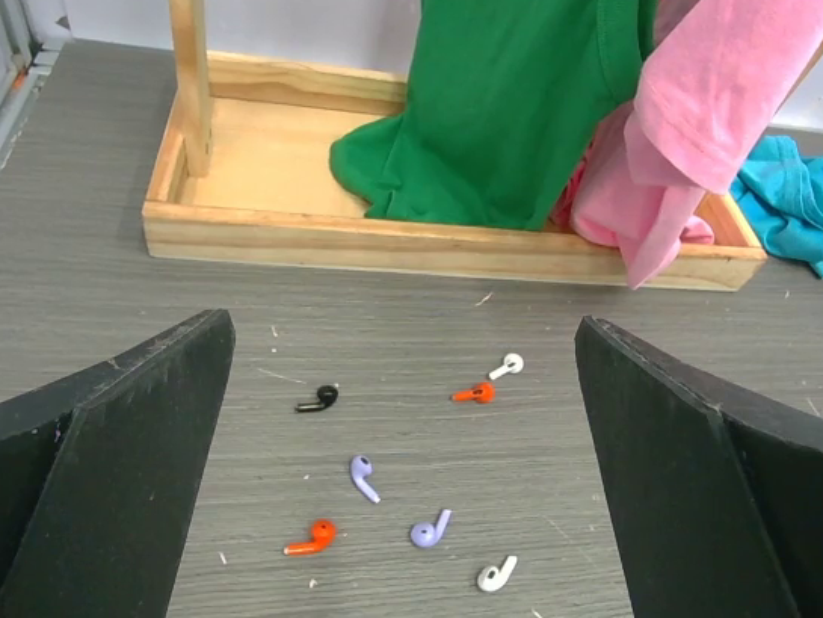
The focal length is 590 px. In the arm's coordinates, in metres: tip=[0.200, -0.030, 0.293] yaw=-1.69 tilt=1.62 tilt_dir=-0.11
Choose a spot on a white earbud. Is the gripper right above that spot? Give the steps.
White earbud: at (493, 579)
Going straight down, the gripper lands at: (313, 595)
Offset right in the image ≈ 0.113 m
Offset up in the image ≈ 0.015 m
Image right, in the arm's axes = (cos(yaw), sin(yaw)) = (cos(-1.69), sin(-1.69)) = (-0.119, -0.993)
Image up, in the arm's axes = (-sin(yaw), cos(yaw)) = (0.993, -0.119)
Move = offset right × image right + offset up × image up = 0.113 × (-0.119, -0.993) + 0.015 × (0.993, -0.119) = (0.001, -0.114) m
Target = tip + move = (0.200, -0.030) + (0.001, -0.114) = (0.201, -0.144) m
Distance to move = √(0.001² + (-0.114)²) = 0.114 m
Lined up (within 0.02 m)? 0.114 ≥ 0.02, so no
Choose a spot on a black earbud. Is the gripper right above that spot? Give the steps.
Black earbud: at (328, 392)
Going straight down, the gripper lands at: (313, 595)
Offset right in the image ≈ -0.005 m (measured in the arm's xy plane; from this camera angle, the point appears right of the landing spot)
Offset up in the image ≈ 0.132 m
Image right, in the arm's axes = (cos(yaw), sin(yaw)) = (cos(-1.69), sin(-1.69)) = (-0.119, -0.993)
Image up, in the arm's axes = (-sin(yaw), cos(yaw)) = (0.993, -0.119)
Move = offset right × image right + offset up × image up = -0.005 × (-0.119, -0.993) + 0.132 × (0.993, -0.119) = (0.132, -0.011) m
Target = tip + move = (0.200, -0.030) + (0.132, -0.011) = (0.332, -0.041) m
Distance to move = √(0.132² + (-0.011)²) = 0.132 m
Lined up (within 0.02 m)? 0.132 ≥ 0.02, so no
